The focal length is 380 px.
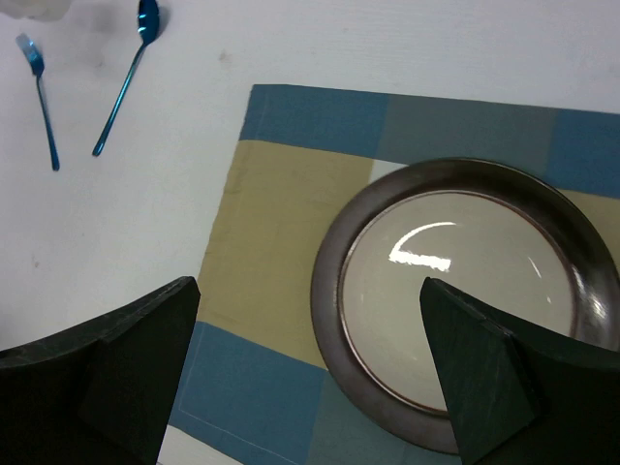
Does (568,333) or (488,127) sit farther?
(488,127)

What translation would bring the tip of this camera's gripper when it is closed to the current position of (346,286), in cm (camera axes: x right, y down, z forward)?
(3.4, 2.7, 18.1)

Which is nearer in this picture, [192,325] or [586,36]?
[192,325]

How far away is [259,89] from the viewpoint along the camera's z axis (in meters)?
0.41

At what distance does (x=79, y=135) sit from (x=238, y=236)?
283mm

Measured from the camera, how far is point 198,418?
376 mm

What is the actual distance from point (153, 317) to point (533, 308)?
0.28m

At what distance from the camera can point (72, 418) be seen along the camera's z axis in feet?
0.24

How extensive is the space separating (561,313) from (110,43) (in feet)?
1.92

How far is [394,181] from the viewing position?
31.8cm

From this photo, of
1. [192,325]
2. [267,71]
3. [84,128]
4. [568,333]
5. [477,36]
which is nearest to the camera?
[192,325]

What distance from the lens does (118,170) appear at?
462 millimetres

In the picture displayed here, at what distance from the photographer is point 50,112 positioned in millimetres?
519

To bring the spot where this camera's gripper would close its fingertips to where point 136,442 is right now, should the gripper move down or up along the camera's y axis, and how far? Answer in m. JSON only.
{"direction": "down", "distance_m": 0.034}

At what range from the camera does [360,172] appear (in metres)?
0.35

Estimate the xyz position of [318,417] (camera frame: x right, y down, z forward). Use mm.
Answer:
(10, 164, 335)

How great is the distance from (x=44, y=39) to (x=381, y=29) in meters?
0.49

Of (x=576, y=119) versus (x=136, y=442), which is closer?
(x=136, y=442)

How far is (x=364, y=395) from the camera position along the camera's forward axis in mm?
304

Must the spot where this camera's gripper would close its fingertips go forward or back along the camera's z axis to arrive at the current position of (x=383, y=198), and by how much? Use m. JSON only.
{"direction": "forward", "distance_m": 0.173}

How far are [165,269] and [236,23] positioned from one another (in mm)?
289

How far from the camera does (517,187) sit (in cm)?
28.7

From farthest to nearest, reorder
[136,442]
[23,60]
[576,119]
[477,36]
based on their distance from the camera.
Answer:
[23,60], [477,36], [576,119], [136,442]

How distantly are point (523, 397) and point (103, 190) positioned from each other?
49.6 centimetres

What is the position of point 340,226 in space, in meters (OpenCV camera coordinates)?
(0.029, -0.004, 0.329)

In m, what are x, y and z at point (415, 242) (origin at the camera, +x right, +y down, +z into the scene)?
(0.091, 0.010, 0.321)

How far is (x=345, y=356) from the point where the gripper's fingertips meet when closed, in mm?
189
